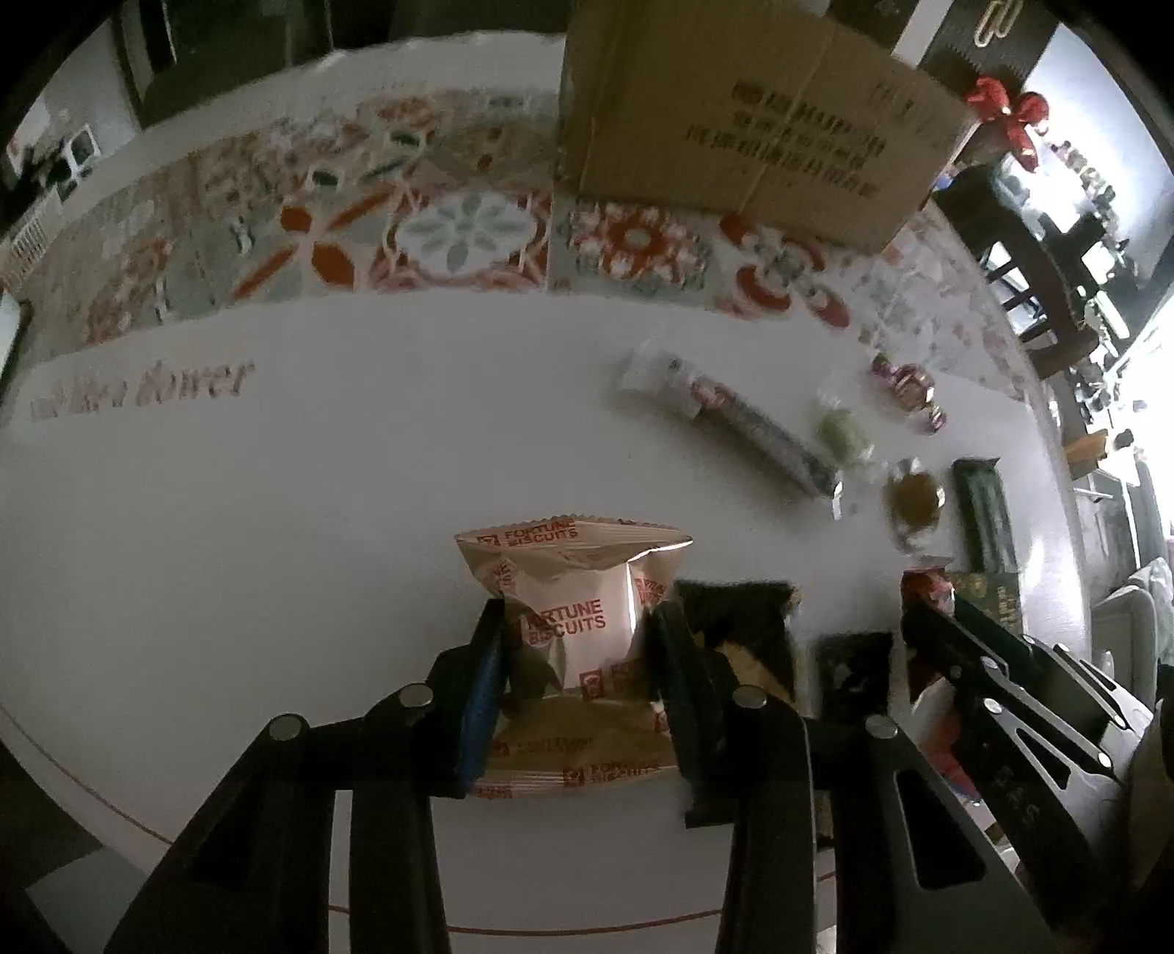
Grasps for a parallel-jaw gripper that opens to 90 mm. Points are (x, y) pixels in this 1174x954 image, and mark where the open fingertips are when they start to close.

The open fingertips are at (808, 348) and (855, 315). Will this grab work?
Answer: No

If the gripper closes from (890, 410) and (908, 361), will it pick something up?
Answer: Yes

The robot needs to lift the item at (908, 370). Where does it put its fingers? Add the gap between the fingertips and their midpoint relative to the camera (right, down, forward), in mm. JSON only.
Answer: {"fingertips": [[894, 353], [912, 422]], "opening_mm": 46, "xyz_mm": [178, -62, 197]}

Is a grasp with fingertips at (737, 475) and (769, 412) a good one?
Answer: Yes

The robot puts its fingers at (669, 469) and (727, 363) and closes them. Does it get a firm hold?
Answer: Yes

